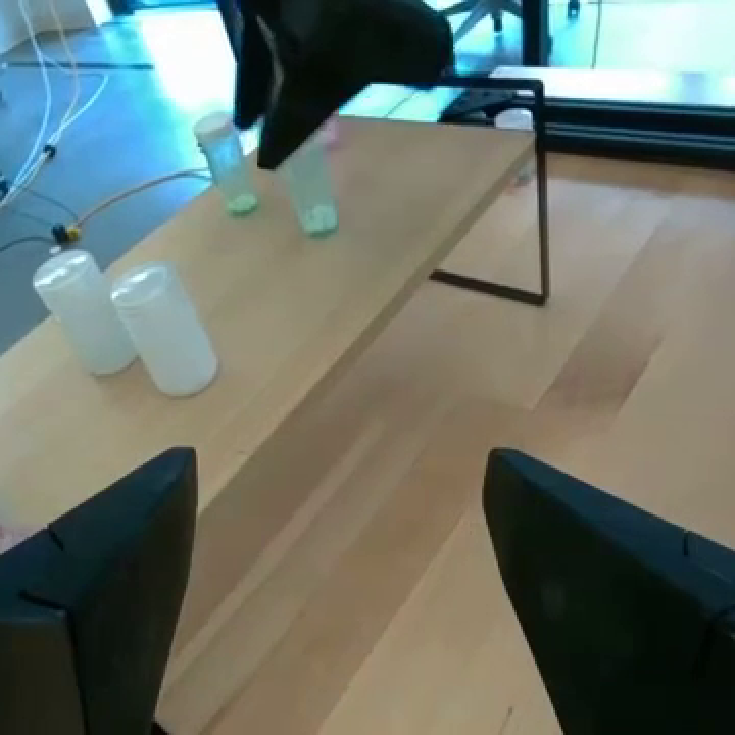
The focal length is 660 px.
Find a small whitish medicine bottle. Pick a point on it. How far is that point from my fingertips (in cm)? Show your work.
Where the fingertips would meet: at (340, 489), depth ≈ 11.0 cm
Small whitish medicine bottle: at (217, 131), depth ≈ 40.2 cm
Forward = object depth - fingertip depth = 40.2 - 11.0 = 29.2 cm
Right of the fingertips ≈ -4.8 cm
Down from the fingertips ≈ -16.7 cm
Distance = sqrt(forward^2 + right^2 + down^2) = sqrt(29.2^2 + (-4.8)^2 + (-16.7)^2) = 34.0 cm
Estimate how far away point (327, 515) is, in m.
0.432
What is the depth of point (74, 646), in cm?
6.1
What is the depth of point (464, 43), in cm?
286.1
